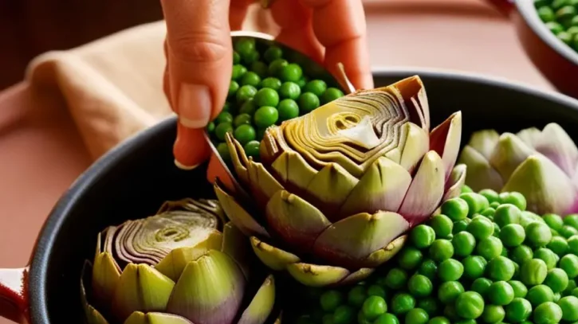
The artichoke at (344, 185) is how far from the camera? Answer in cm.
44.9 centimeters or so.
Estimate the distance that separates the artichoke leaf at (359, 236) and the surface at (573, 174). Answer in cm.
Looks like 12.9 centimeters.
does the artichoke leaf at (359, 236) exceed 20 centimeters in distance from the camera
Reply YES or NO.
YES
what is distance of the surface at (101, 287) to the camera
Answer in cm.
The camera is 47.4 centimeters from the surface at (101, 287).
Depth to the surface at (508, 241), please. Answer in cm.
Maybe 47.3 centimeters.
